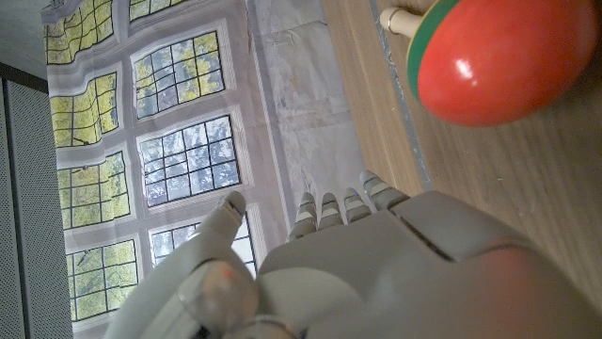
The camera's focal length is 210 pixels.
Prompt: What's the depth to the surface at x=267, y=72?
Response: around 54.2 centimeters

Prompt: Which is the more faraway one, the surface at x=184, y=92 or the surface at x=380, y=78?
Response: the surface at x=184, y=92

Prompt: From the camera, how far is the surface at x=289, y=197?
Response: around 50.4 centimeters

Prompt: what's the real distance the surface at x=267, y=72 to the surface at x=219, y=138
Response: around 20.1 centimeters

